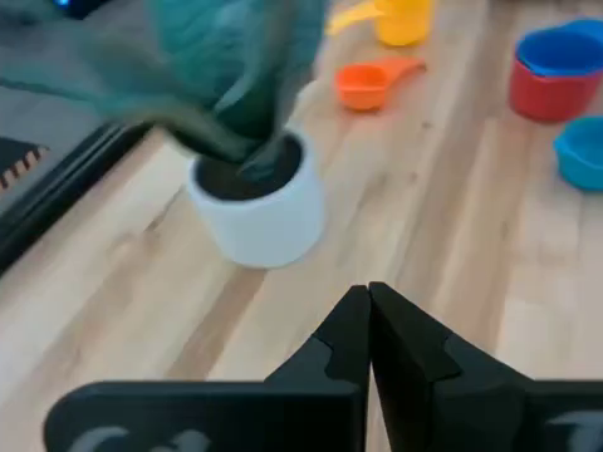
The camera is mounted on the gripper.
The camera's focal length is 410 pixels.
Query: How far does the camera sit from the surface at [179, 303]?
A: 32.2 centimetres
B: 50.4 centimetres
Result: A
Query: What's the depth of the surface at [447, 414] in this frame?
A: 18.0 centimetres
B: 5.2 centimetres
C: 9.7 centimetres
Result: B
Query: what's the real distance the surface at [179, 303] to the surface at [447, 414]
A: 29.5 centimetres
B: 13.9 centimetres
Result: A
Query: What's the camera depth reading for the surface at [77, 197]?
A: 42.0 centimetres
B: 19.4 centimetres
C: 4.1 centimetres
D: 8.9 centimetres
Result: A
